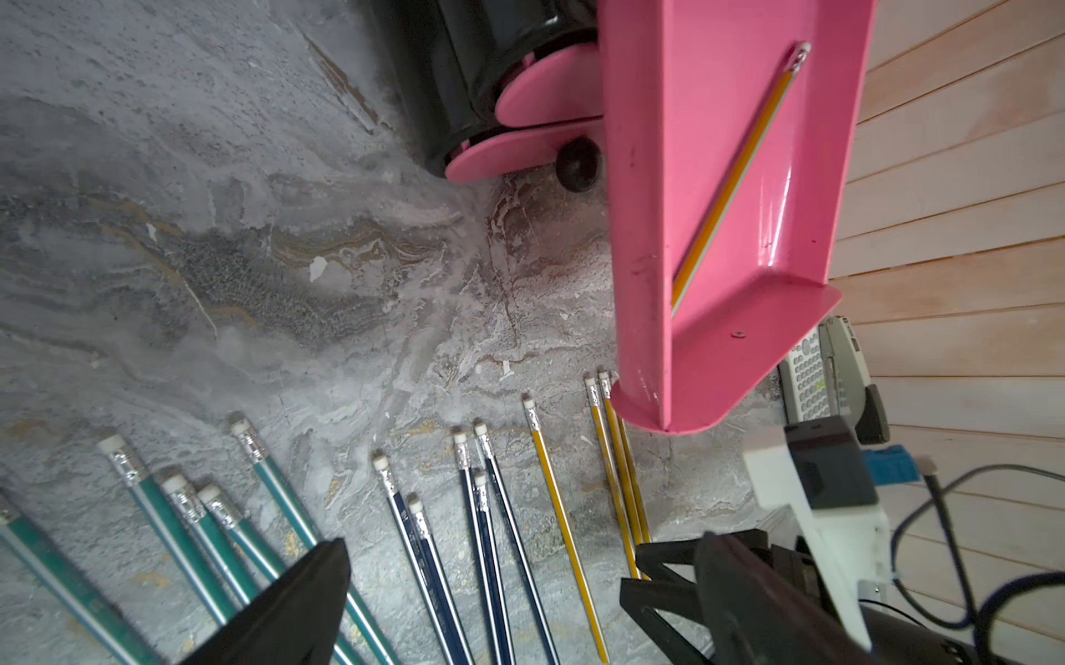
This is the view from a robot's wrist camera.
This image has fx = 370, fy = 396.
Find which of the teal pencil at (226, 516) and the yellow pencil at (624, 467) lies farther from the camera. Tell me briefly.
the yellow pencil

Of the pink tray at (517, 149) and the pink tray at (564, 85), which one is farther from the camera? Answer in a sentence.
The farther one is the pink tray at (517, 149).

